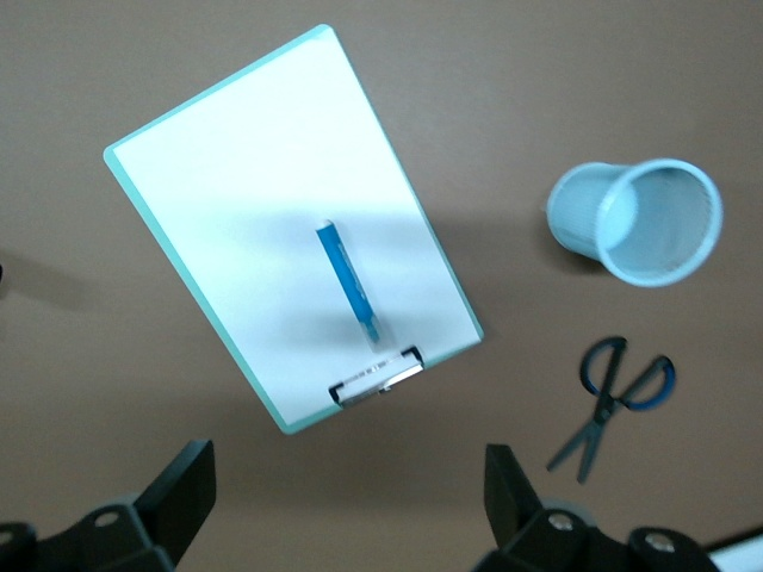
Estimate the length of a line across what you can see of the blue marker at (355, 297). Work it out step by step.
Real size ≈ 11.8 cm
Edges: (324, 227), (376, 342)
Apparent size = √((376 - 324)² + (342 - 227)²) = 126 px
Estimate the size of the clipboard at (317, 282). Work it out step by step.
Real size ≈ 30.9 cm
Edges: (214, 86), (376, 393)
Apparent size = √((376 - 214)² + (393 - 86)²) = 347 px
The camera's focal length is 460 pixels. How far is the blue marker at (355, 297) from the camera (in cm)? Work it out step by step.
Depth = focal length × real size / apparent size = 460 × 11.8 / 126 = 43.1 cm
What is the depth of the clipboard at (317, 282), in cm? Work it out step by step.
Depth = focal length × real size / apparent size = 460 × 30.9 / 347 = 41.0 cm
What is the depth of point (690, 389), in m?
0.465
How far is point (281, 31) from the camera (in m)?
0.374
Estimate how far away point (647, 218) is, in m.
0.394
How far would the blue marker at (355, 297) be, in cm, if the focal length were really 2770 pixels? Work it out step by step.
Depth = focal length × real size / apparent size = 2770 × 11.8 / 126 = 259.4 cm
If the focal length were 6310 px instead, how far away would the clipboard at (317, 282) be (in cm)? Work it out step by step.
Depth = focal length × real size / apparent size = 6310 × 30.9 / 347 = 561.9 cm
